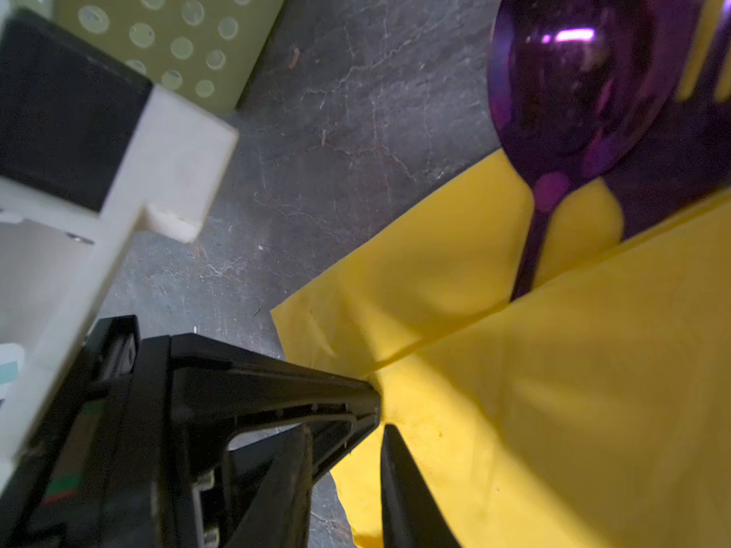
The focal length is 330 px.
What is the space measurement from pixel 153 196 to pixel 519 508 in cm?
13.5

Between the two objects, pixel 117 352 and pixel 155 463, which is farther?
pixel 117 352

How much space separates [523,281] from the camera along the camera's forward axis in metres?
0.102

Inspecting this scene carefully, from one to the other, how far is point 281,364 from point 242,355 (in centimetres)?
1.5

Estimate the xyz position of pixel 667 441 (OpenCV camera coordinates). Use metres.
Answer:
(0.074, 0.038, 0.088)

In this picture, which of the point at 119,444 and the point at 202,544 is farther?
the point at 202,544

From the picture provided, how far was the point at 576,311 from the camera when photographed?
9.5 cm

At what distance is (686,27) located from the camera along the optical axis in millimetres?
74

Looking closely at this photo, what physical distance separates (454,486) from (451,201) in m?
0.095

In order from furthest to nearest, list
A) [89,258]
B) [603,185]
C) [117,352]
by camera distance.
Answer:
[117,352], [603,185], [89,258]

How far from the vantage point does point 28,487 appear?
0.208 ft

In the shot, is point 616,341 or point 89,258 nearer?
point 89,258

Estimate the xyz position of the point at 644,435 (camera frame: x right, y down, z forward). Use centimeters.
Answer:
(7.0, 3.8, 9.0)

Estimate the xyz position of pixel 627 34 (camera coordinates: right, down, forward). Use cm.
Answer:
(6.0, -5.1, 7.7)

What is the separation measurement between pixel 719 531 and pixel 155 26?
0.218 m

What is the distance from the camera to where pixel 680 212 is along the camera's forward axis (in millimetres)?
81

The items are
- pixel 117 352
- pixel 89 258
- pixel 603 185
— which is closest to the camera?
pixel 89 258

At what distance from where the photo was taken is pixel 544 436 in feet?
0.341

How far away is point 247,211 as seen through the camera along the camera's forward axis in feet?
0.609

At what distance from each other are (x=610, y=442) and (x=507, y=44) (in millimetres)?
105

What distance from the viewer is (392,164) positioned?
0.126 meters

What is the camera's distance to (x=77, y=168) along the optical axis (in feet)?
0.212

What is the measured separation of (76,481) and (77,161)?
0.061m
